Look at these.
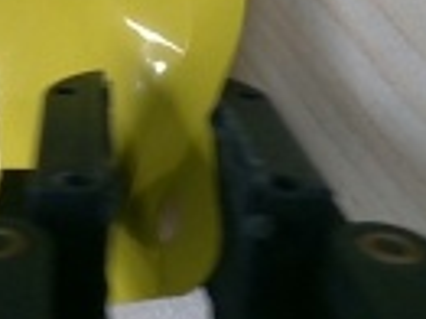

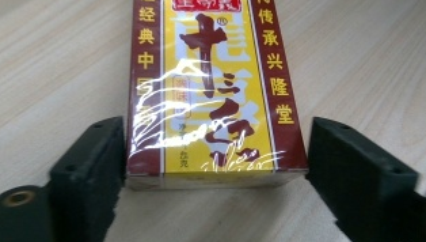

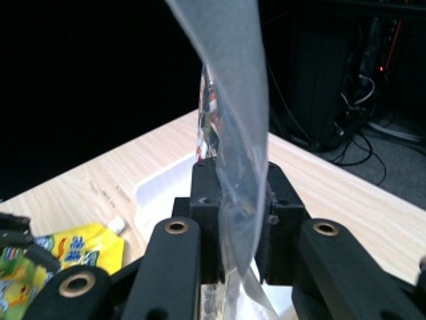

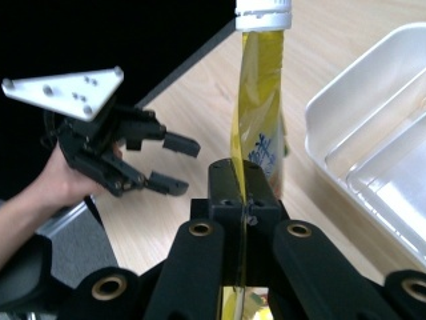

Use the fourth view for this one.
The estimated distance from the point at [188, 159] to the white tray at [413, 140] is 0.255 m.
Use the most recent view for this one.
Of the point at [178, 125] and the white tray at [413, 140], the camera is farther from the point at [178, 125].
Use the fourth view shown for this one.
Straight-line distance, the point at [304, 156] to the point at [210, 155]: 0.120 m.
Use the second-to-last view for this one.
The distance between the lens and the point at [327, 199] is 0.458 m.
